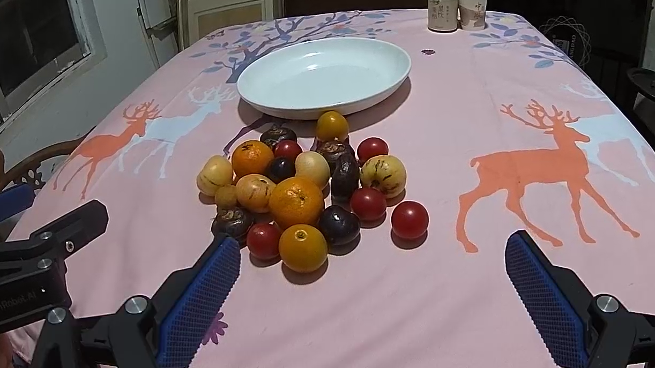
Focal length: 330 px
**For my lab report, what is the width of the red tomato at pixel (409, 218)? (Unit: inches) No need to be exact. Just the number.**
1

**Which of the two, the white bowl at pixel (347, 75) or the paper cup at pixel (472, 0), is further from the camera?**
paper cup

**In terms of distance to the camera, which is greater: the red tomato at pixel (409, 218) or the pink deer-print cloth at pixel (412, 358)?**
red tomato

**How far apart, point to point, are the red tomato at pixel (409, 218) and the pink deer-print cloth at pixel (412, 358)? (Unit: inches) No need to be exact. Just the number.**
4

